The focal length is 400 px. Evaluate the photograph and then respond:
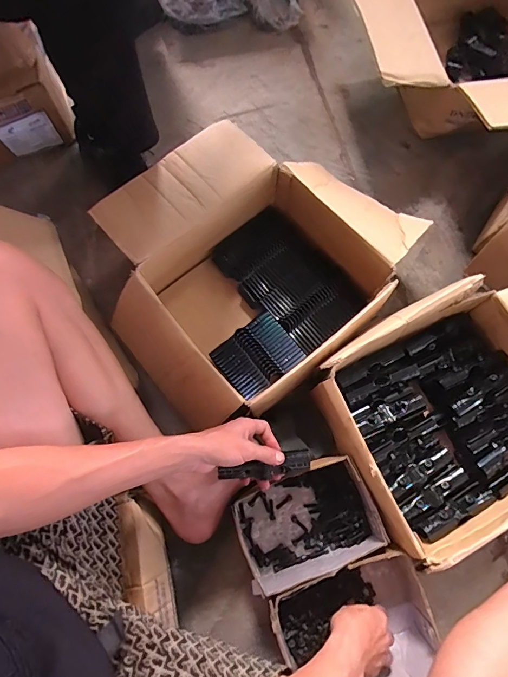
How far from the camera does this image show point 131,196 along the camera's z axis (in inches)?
25.32

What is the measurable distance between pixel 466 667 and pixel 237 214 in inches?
28.46

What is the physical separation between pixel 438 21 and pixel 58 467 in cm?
115.9

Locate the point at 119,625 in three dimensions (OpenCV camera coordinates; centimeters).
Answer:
(-13.8, 29.6, 41.2)

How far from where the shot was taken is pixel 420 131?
2.765ft

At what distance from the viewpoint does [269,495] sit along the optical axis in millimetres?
662

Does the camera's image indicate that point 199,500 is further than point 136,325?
No

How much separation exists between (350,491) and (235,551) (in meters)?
0.209

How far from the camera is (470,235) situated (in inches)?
31.86

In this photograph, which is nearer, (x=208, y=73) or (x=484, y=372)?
(x=484, y=372)

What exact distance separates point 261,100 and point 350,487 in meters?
0.833

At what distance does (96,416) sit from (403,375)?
0.469 metres

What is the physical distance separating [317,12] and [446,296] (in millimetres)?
850

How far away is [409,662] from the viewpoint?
0.568 metres

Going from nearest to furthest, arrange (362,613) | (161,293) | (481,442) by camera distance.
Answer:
(362,613) → (481,442) → (161,293)

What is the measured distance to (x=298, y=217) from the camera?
73.0 centimetres

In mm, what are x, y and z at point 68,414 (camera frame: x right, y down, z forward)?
(-220, 89, 473)

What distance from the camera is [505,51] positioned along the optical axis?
86.3cm

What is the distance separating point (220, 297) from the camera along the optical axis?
76.3 centimetres

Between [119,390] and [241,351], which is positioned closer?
[119,390]

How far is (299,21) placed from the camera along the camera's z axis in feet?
3.112

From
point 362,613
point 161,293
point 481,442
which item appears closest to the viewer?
point 362,613

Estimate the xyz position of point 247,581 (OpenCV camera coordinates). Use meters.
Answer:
(-0.011, 0.384, 0.632)
